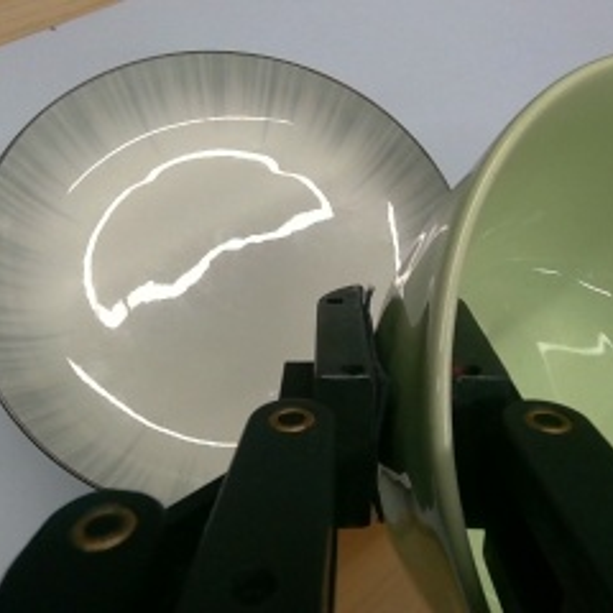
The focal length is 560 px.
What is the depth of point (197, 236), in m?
0.224
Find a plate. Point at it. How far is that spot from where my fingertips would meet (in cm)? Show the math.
Where the fingertips would meet: pixel (381, 316), depth ≈ 11.2 cm
Plate: pixel (213, 187), depth ≈ 23.1 cm
Ahead = object depth − fingertip depth = 23.1 − 11.2 = 11.9 cm
Right of the fingertips ≈ -5.9 cm
Down from the fingertips ≈ -5.2 cm
Total distance = √(ahead² + right² + down²) = √(11.9² + (-5.9)² + (-5.2)²) = 14.3 cm
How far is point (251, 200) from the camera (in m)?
0.233
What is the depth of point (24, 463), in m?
0.191
